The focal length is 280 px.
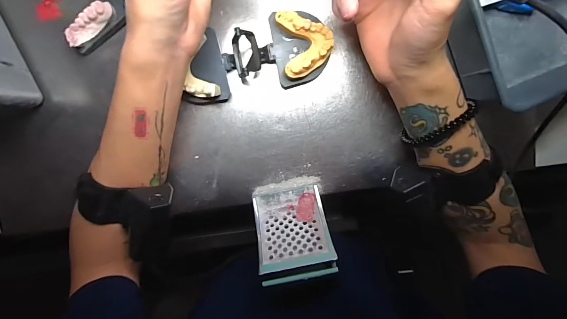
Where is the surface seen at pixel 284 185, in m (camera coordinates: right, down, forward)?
(0.002, 0.029, 0.322)

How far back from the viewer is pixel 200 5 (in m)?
0.229

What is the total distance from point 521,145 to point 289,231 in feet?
0.866

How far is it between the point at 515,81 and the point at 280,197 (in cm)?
28.4

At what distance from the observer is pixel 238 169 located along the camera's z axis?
0.317m

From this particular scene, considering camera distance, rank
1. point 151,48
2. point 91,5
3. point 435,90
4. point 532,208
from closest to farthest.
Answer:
point 151,48, point 435,90, point 91,5, point 532,208

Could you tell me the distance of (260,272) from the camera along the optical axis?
0.865 feet

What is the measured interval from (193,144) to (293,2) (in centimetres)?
18.5

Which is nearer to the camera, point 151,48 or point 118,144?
point 151,48

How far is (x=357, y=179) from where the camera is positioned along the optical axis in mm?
326

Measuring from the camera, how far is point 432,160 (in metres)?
0.269

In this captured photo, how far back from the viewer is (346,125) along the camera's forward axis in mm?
314

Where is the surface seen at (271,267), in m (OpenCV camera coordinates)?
(-0.011, 0.102, 0.268)

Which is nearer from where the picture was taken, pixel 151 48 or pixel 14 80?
pixel 151 48

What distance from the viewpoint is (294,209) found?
313mm

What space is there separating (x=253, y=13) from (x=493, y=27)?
10.03 inches

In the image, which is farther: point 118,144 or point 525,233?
point 525,233

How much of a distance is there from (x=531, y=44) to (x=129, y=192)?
0.432 metres

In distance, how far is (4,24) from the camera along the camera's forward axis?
290 millimetres

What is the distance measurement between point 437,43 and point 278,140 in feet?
0.567

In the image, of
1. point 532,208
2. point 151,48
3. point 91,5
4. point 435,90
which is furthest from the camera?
point 532,208

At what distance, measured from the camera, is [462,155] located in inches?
10.05

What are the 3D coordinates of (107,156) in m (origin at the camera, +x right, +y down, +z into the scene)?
(-0.151, -0.003, 0.242)
